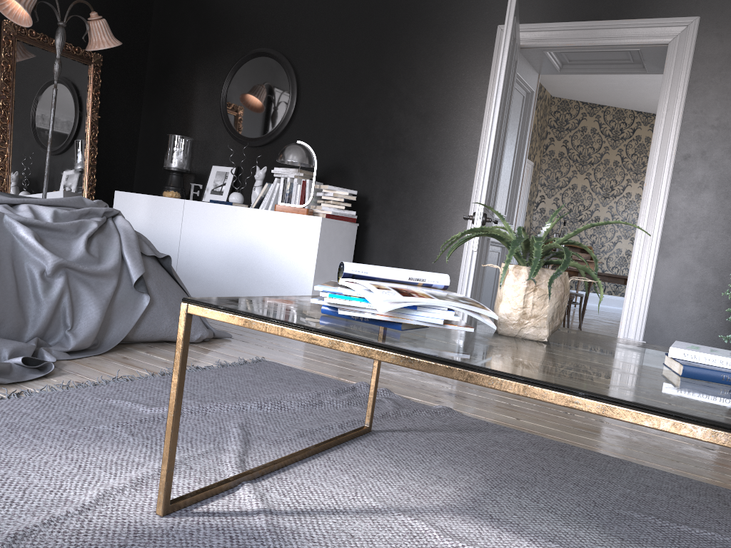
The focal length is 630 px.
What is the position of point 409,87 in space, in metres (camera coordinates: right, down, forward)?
(0.36, -1.65, 5.25)

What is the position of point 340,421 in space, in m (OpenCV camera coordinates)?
(-0.10, 0.55, 2.59)

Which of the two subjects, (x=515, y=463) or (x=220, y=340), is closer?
(x=515, y=463)

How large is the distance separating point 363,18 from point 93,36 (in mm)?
2332

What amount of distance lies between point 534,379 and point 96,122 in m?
6.19

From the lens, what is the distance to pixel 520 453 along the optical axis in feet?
8.33

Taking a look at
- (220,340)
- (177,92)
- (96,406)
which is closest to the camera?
(96,406)

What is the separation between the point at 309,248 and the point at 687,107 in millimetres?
2835

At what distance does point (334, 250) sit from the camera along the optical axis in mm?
5119

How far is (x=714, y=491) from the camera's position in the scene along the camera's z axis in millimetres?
2411

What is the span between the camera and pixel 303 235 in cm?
498

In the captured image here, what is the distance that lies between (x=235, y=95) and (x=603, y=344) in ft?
16.8

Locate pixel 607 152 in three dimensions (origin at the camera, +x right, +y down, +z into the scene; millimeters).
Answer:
(4653, -2580, 12152)

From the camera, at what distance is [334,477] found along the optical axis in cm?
201

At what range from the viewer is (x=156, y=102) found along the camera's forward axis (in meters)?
6.70

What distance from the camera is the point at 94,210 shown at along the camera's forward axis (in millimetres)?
3591

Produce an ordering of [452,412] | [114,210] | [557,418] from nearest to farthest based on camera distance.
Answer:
[452,412] → [557,418] → [114,210]

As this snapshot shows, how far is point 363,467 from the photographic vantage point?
2144 mm

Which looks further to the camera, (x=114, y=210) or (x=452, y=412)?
(x=114, y=210)

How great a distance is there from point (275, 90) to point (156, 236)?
174 cm

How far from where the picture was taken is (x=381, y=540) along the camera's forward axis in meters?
1.64

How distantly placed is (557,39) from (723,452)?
122 inches
